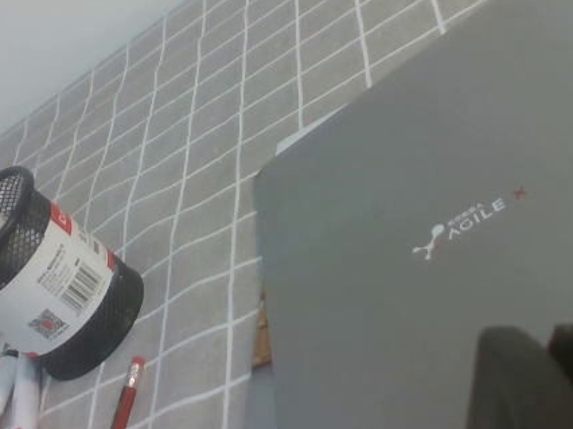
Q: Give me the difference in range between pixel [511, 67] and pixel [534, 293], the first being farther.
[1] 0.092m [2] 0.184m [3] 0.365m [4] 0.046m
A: 1
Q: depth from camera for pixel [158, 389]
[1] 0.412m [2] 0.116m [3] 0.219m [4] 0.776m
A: 1
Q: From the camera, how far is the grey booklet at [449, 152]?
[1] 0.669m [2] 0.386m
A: 2
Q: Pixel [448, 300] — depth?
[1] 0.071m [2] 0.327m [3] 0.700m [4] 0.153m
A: 2
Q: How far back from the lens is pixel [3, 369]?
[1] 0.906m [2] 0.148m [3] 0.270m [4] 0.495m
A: 4
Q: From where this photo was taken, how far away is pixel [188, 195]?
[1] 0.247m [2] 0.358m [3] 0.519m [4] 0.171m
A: 3
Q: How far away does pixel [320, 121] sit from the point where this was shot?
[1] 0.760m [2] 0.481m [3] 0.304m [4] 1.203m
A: 2
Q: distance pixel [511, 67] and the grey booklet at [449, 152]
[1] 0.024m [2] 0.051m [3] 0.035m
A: 2
